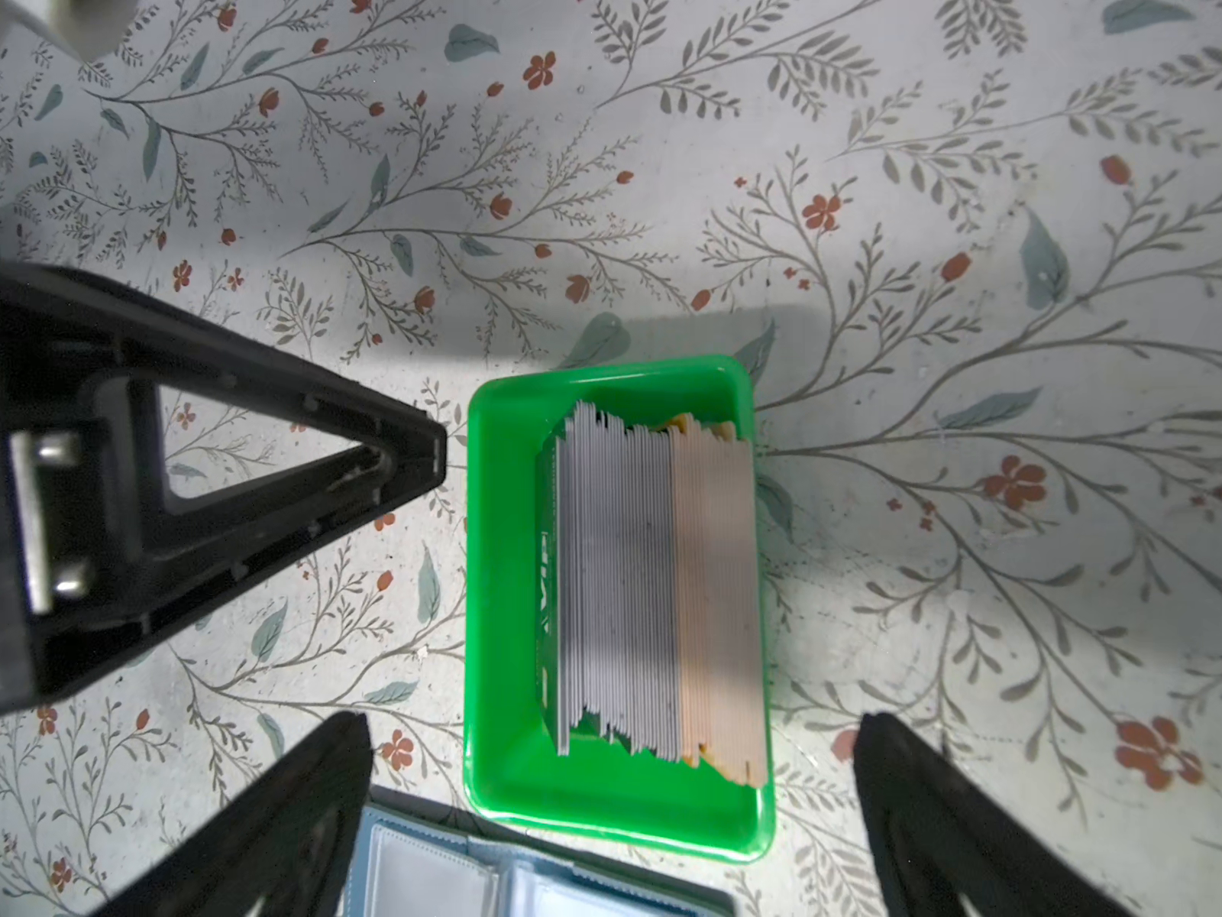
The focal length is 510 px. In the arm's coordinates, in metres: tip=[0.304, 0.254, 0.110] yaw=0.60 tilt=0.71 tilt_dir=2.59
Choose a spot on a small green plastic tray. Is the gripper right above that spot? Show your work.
Small green plastic tray: pixel (612, 794)
Going straight down, the gripper lands at: (669, 675)
Error right in the image ≈ -0.022 m
Error up in the image ≈ -0.037 m
Image right, in the arm's axes = (cos(yaw), sin(yaw)) = (cos(0.60), sin(0.60)) = (0.825, 0.565)
Image up, in the arm's axes = (-sin(yaw), cos(yaw)) = (-0.565, 0.825)
Move = error right · image right + error up · image up = -0.022 · (0.825, 0.565) + (-0.037) · (-0.565, 0.825) = (0.003, -0.043) m
Goal = tip + move = (0.304, 0.254) + (0.003, -0.043) = (0.307, 0.211) m
Distance to move = √(0.003² + (-0.043)²) = 0.043 m
Lined up (within 0.02 m)? 0.043 ≥ 0.02, so no
